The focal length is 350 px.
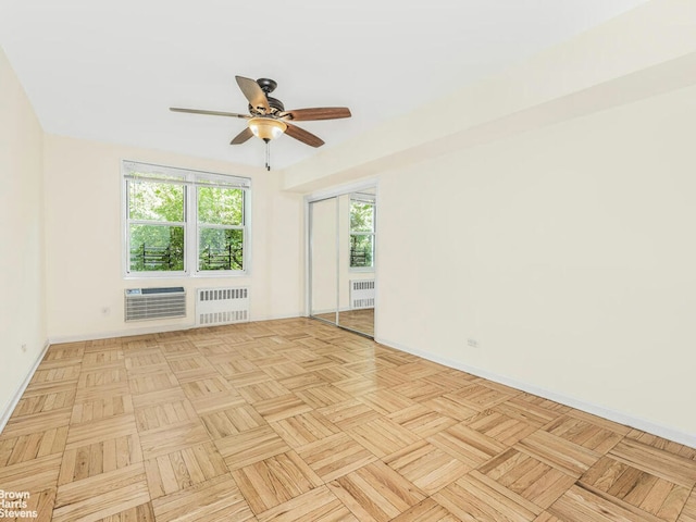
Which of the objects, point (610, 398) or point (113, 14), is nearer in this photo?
point (113, 14)

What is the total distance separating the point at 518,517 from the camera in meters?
1.55

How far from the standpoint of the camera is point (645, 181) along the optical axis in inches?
90.0

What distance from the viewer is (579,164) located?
8.50 feet

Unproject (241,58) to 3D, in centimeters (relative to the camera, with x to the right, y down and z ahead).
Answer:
(-76, -144, 246)

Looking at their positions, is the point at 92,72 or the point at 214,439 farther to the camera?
the point at 92,72

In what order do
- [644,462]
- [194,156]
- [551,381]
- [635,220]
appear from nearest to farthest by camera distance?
[644,462]
[635,220]
[551,381]
[194,156]

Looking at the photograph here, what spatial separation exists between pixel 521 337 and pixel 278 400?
6.88ft

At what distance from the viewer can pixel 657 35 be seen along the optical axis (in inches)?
72.9

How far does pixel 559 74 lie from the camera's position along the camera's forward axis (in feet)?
7.36

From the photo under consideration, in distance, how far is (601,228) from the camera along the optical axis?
2480mm

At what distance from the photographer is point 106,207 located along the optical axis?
450 cm

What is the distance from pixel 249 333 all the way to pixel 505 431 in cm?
356

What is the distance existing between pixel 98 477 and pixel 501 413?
2.53 meters

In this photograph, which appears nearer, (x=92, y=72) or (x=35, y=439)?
(x=35, y=439)

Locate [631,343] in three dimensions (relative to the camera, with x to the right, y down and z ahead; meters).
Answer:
(1.93, 0.56, 2.36)

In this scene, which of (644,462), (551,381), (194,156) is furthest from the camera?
(194,156)

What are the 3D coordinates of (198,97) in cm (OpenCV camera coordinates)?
(-132, -144, 305)

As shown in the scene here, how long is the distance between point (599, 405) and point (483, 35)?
2675 mm

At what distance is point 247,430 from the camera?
7.54 feet

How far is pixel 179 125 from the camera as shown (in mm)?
3805

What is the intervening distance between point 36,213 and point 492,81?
455cm

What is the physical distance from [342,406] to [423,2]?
2701mm
